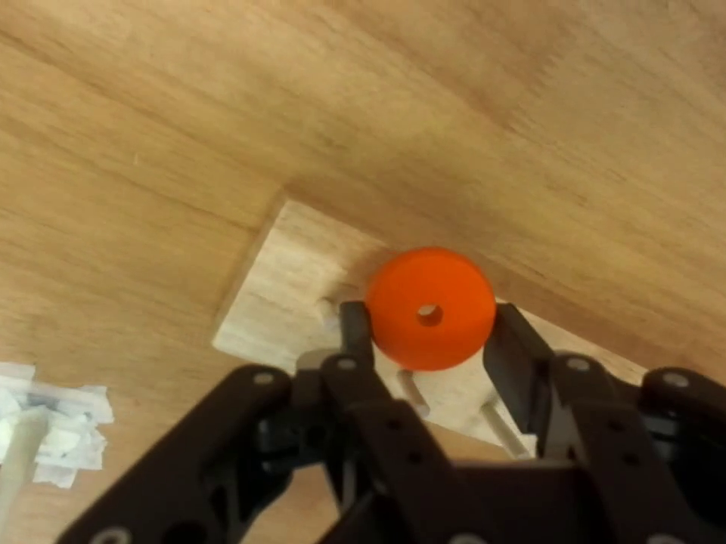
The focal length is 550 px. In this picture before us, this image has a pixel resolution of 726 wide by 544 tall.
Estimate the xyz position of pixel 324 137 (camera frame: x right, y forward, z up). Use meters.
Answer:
(-0.012, 0.167, 0.041)

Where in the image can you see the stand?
(263, 326)

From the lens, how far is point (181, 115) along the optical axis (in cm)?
15.3

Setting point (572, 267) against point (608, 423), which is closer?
point (608, 423)

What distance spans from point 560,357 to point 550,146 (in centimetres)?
8.7

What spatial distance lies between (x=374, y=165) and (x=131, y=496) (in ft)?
0.397

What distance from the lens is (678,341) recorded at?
246 mm

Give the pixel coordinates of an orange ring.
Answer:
[429,348]

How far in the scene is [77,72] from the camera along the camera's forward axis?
0.141m

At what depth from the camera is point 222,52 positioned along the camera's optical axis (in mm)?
149

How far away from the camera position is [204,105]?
15.4 centimetres

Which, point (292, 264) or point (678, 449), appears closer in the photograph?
point (678, 449)

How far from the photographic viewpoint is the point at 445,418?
0.723ft

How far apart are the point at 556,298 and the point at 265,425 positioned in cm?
14.5

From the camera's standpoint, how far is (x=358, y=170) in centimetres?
17.4

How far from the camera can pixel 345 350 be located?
13.4 centimetres

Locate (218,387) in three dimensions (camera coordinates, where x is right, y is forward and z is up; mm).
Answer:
(-30, 113, -24)

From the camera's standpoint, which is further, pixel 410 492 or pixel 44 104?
pixel 44 104

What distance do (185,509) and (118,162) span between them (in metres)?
0.106
